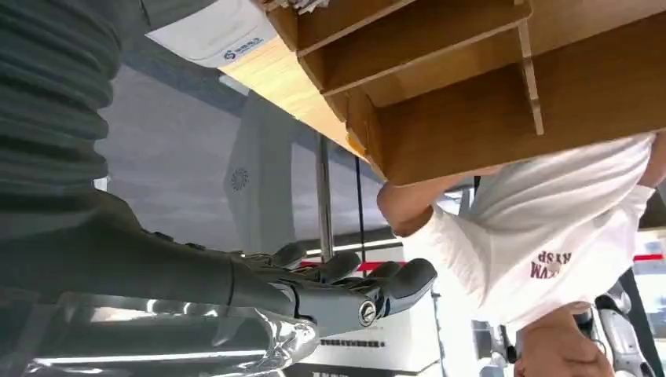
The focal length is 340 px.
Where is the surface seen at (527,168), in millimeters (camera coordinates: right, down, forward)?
(405, -47, 706)

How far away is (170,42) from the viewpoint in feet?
0.778

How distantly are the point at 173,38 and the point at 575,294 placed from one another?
0.838 m

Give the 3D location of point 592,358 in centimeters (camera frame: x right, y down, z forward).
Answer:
(48.6, 31.5, 63.2)

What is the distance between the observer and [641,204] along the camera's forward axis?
2.444ft

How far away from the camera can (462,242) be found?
2.253 ft

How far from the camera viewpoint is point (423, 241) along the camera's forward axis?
66.7 centimetres

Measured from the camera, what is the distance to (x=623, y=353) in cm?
119.7

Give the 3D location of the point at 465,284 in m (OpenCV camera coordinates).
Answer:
(0.272, 0.193, 0.699)

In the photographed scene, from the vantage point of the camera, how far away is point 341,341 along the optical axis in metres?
4.579

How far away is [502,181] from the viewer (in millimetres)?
737

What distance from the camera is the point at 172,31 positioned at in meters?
0.227

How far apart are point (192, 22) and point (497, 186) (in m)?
0.693

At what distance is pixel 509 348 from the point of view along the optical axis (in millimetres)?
1694
